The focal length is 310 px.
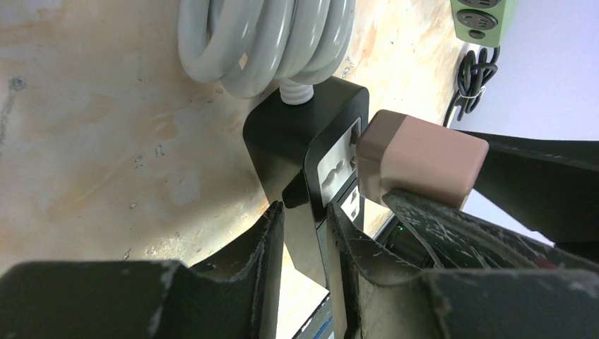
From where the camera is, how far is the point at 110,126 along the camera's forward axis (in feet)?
0.27

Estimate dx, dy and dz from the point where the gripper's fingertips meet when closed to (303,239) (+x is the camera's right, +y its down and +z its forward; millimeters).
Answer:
(-1, 17, 8)

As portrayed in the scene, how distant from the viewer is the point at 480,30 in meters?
0.31

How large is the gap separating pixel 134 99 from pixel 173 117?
0.045 feet

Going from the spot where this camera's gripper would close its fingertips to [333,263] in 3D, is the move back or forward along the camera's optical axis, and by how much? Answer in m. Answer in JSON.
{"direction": "back", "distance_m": 0.039}

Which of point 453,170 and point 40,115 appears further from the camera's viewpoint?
point 453,170

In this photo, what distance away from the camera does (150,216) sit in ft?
0.34

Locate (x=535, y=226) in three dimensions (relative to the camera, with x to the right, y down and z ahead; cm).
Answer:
(10.4, 2.6, 13.6)

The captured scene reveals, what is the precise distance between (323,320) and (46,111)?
0.37 metres

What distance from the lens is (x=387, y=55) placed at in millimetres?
209

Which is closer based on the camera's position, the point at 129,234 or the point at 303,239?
the point at 129,234

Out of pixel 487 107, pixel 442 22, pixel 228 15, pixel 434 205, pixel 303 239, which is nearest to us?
pixel 228 15

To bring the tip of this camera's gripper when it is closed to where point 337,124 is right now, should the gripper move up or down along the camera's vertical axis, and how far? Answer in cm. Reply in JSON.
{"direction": "up", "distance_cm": 3.7}

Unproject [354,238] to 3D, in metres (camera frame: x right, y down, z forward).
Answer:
(0.016, 0.022, 0.097)

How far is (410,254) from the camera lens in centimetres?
44.7

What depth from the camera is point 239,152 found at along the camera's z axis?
128 mm

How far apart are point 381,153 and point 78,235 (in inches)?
4.01

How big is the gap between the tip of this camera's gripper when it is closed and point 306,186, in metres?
0.03

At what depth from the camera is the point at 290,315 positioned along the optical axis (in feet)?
0.88

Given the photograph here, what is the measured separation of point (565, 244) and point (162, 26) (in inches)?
6.90

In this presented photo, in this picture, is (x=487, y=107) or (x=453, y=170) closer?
(x=453, y=170)

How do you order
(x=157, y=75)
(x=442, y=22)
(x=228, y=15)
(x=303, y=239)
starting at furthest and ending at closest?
1. (x=442, y=22)
2. (x=303, y=239)
3. (x=157, y=75)
4. (x=228, y=15)

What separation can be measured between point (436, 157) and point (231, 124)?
3.04 inches

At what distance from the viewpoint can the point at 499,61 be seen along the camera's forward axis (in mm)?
562

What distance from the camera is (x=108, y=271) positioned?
3.3 cm

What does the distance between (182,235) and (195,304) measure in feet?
0.29

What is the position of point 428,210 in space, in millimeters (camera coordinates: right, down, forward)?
(44, 15, 109)
